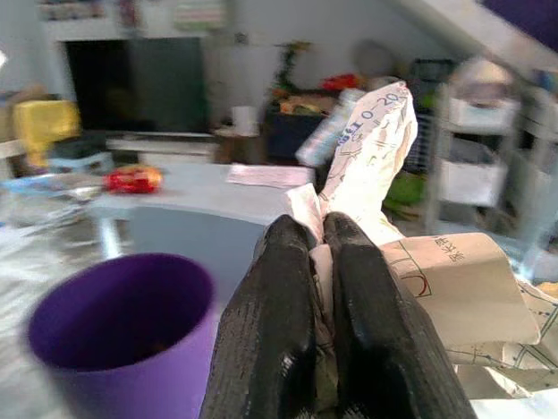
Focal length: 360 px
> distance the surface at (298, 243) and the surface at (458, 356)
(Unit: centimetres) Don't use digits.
Five centimetres.
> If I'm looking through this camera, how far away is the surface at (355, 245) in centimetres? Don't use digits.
Seven centimetres.
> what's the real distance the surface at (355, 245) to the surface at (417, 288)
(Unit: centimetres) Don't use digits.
Two centimetres.
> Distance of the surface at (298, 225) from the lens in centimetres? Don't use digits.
Eight centimetres.
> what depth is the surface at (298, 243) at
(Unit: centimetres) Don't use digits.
Seven centimetres.
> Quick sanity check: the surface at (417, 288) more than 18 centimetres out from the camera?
No.
